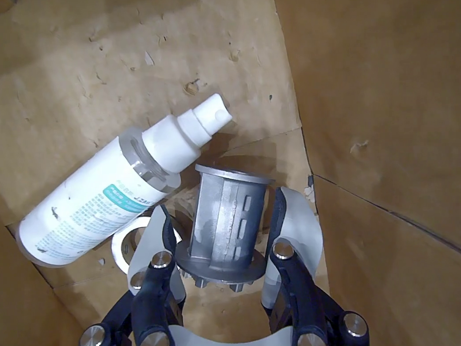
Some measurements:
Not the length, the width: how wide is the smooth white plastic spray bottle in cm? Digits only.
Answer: 3.6
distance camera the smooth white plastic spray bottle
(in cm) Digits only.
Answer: 10.5
